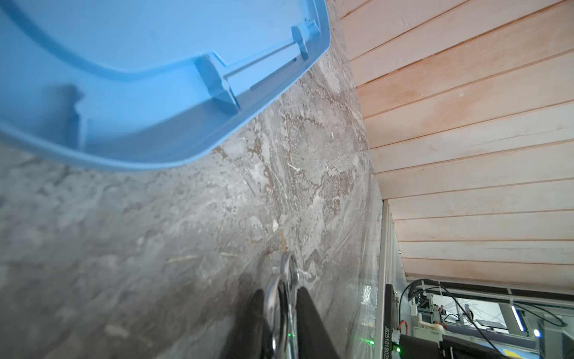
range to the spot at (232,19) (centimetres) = 9.8
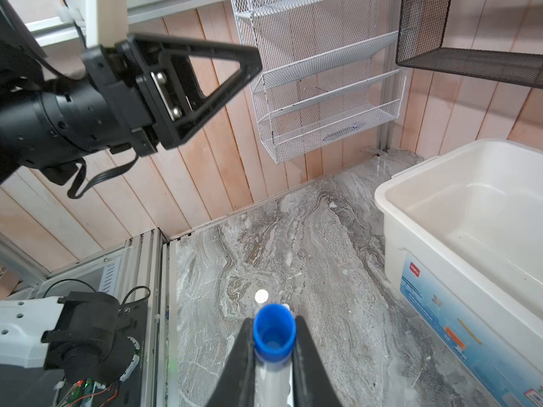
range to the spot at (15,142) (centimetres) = 16.6
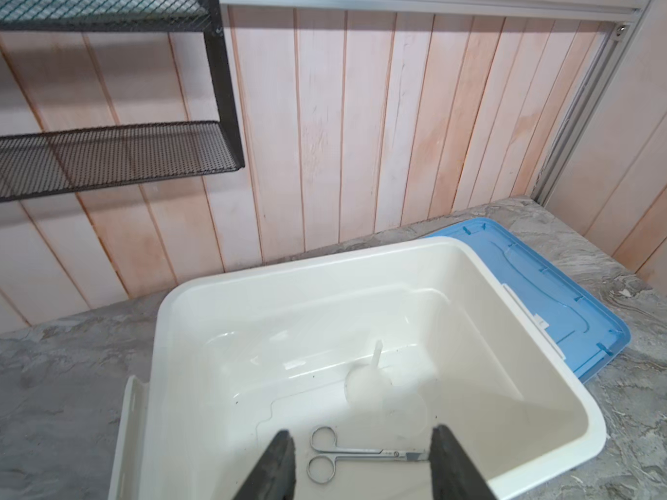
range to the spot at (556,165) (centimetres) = 74.7
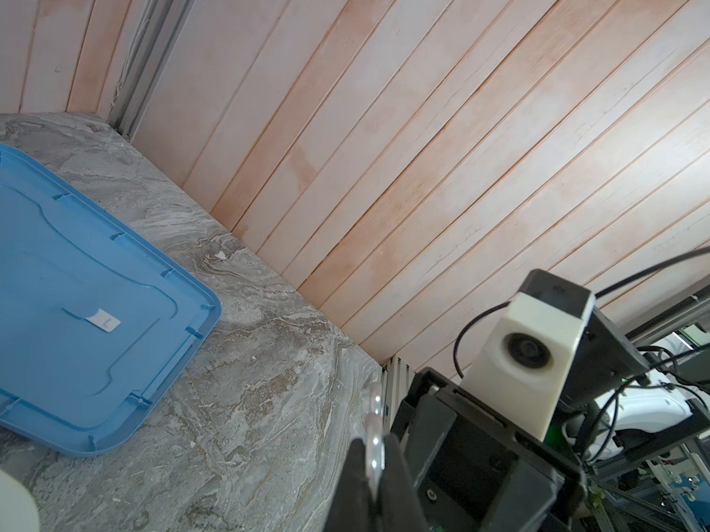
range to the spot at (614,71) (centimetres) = 49.4
